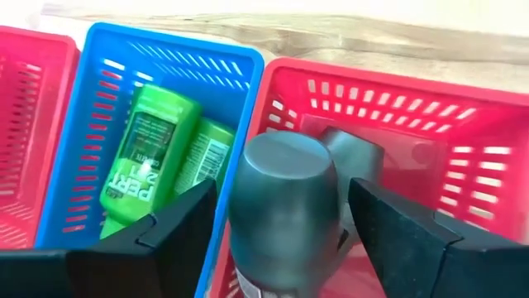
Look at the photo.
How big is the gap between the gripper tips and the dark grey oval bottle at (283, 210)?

Approximately 0.9 in.

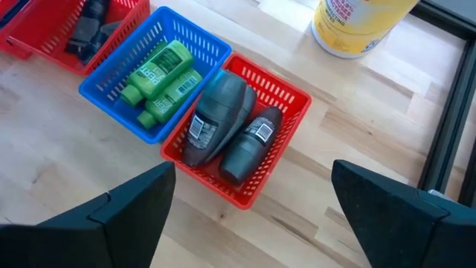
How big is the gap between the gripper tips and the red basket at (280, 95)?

Approximately 8.6 in.

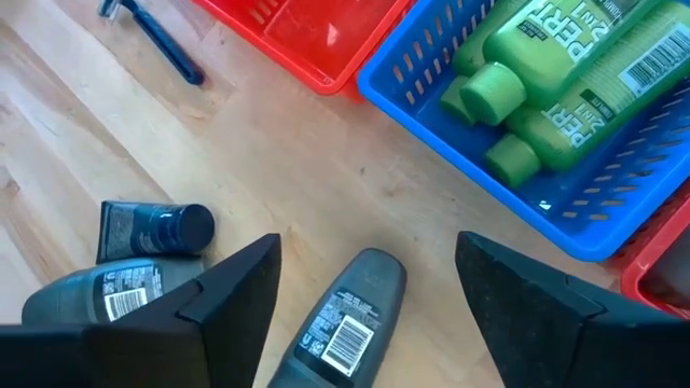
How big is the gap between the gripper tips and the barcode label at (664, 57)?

Approximately 5.6 in.

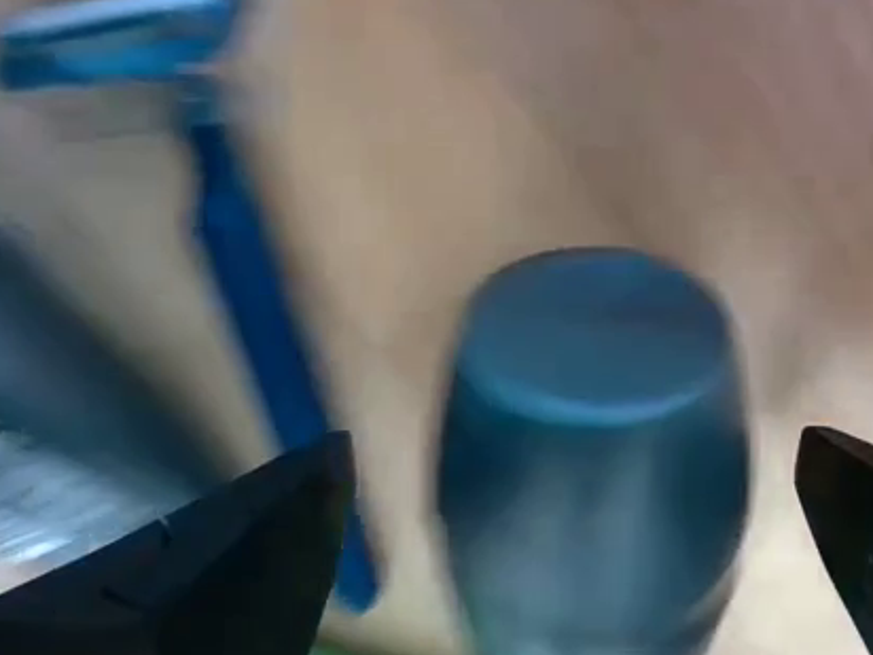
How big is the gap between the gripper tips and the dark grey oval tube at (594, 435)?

Approximately 0.8 in.

